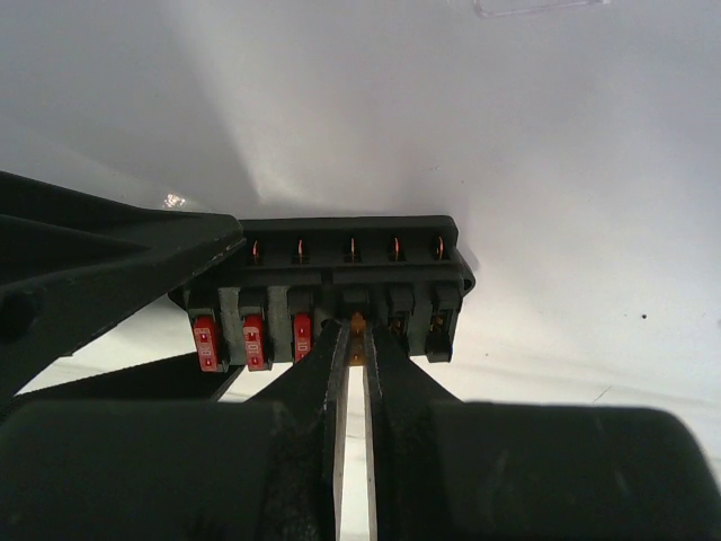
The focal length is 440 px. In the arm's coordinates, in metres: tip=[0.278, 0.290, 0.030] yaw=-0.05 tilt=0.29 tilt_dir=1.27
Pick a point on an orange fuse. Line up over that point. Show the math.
Orange fuse: pixel (357, 322)
Going straight down, the gripper lands at: (344, 278)
Gap right in the image ≈ 0.004 m
Gap up in the image ≈ 0.007 m, after correcting for the viewing angle (in raw pixels, the point is below the landing spot)
Image right, in the arm's axes = (cos(yaw), sin(yaw)) = (cos(-0.05), sin(-0.05)) = (0.999, -0.050)
Image up, in the arm's axes = (-sin(yaw), cos(yaw)) = (0.050, 0.999)
Move = gap right * image right + gap up * image up = 0.004 * (0.999, -0.050) + 0.007 * (0.050, 0.999) = (0.004, 0.007) m
New position = tip + move = (0.278, 0.290) + (0.004, 0.007) = (0.282, 0.297) m
Length of the move = sqrt(0.004^2 + 0.007^2) = 0.008 m
Lined up to begin with (within 0.02 m)? 0.008 < 0.02, so yes
